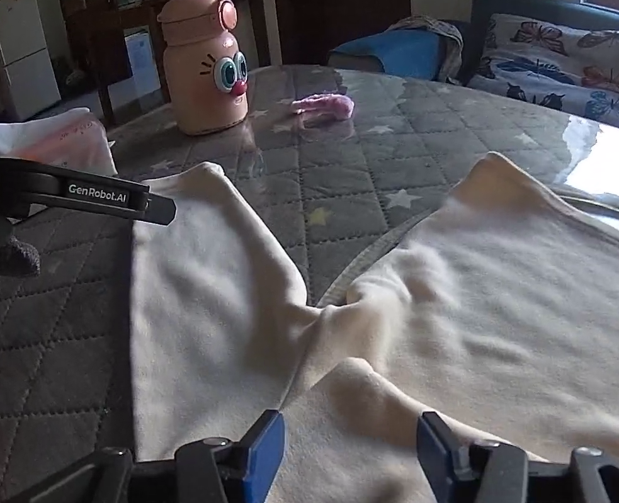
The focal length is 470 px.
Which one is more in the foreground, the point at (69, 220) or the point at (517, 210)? The point at (517, 210)
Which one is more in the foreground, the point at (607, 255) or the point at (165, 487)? The point at (165, 487)
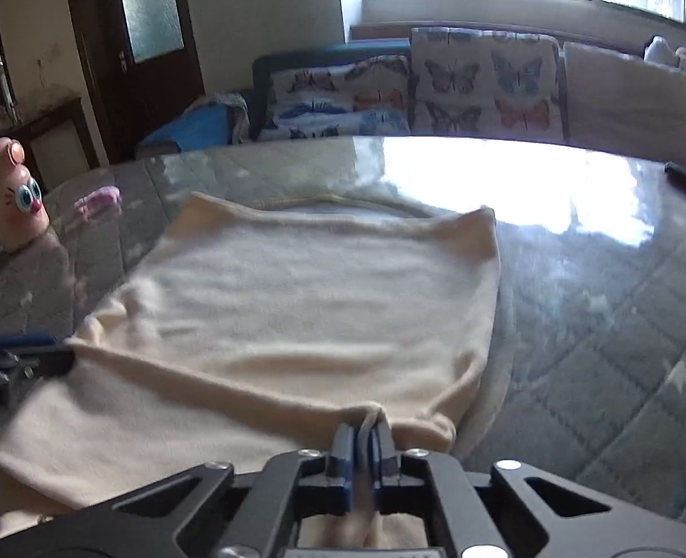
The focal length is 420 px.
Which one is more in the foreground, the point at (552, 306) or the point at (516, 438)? The point at (516, 438)
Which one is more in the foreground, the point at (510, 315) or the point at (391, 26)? The point at (510, 315)
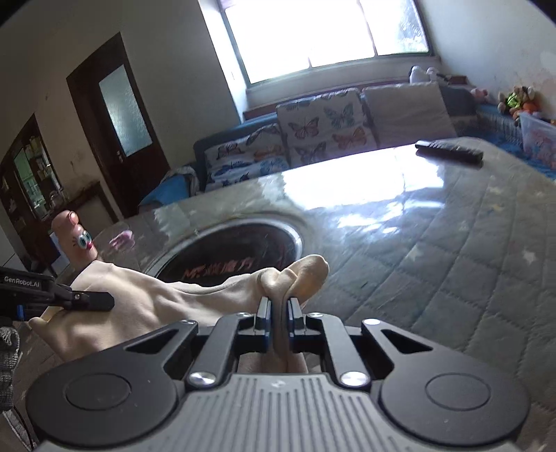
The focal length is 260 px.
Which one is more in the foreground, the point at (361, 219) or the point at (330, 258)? The point at (330, 258)
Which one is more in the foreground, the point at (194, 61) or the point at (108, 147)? The point at (194, 61)
